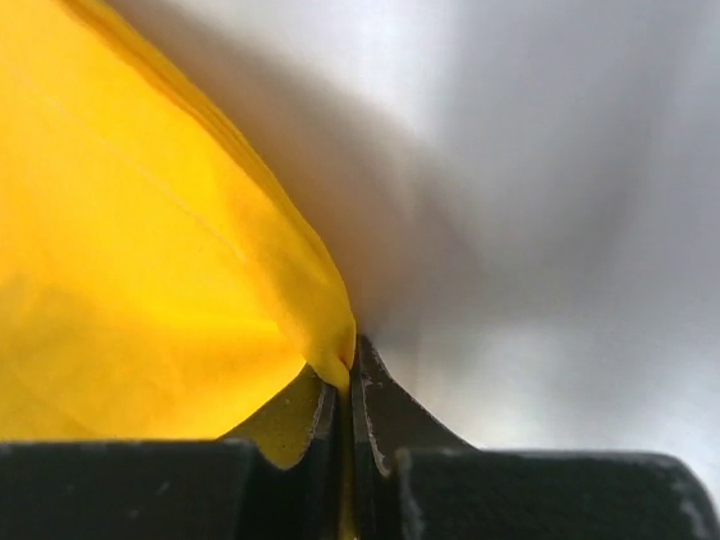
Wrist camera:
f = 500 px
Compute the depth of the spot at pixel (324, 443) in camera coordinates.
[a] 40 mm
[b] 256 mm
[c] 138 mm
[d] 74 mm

[d]

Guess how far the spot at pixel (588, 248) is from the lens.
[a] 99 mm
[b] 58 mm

[a]

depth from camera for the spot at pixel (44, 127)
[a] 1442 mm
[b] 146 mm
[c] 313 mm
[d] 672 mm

[b]

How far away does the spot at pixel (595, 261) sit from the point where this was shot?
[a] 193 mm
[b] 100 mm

[b]

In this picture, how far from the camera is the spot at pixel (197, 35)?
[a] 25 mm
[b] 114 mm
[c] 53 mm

[b]

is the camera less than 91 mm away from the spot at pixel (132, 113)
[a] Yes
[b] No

[b]

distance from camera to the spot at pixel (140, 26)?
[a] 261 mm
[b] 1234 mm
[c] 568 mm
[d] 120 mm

[d]

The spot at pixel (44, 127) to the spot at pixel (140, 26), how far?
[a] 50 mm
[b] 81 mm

[a]

